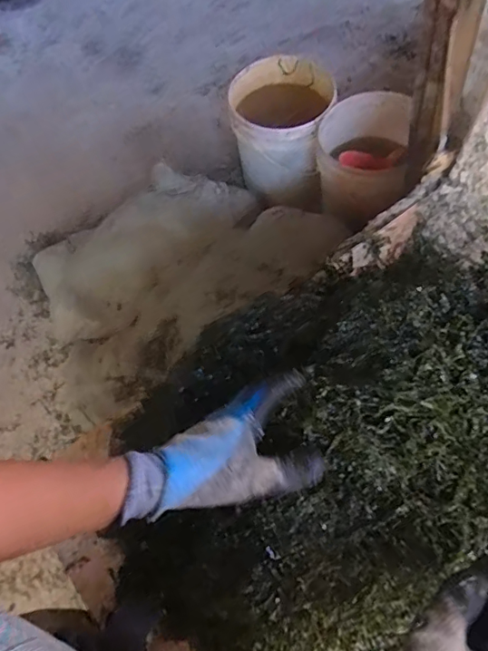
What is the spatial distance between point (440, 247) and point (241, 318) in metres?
0.332

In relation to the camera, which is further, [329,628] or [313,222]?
[313,222]

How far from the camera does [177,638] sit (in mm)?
547

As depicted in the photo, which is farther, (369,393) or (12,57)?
(12,57)

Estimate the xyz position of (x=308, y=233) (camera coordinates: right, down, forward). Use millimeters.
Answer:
(159, -226, 1255)

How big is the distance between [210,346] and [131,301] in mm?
790

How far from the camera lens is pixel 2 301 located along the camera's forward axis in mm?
1622

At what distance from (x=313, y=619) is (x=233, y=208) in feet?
3.877

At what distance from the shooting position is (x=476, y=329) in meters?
0.597

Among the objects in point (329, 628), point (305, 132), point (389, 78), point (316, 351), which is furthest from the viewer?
point (389, 78)

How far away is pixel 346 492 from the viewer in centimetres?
46.3

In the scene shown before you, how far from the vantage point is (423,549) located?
46.6 cm

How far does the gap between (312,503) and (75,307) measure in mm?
959

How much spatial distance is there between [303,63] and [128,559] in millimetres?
1472

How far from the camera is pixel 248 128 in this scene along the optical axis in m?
1.464

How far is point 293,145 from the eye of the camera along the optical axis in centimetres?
144.8

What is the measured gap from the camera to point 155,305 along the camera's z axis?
54.47 inches

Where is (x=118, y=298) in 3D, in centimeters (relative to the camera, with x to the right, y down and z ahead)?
(-34.0, -7.2, 138.5)

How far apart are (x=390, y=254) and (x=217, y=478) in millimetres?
478

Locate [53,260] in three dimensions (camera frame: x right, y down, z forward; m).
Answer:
(-0.559, -0.191, 1.505)

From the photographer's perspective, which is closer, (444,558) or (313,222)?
(444,558)

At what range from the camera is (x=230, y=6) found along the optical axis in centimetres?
245.4

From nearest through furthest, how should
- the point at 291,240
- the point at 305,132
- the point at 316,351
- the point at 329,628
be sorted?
the point at 329,628
the point at 316,351
the point at 291,240
the point at 305,132
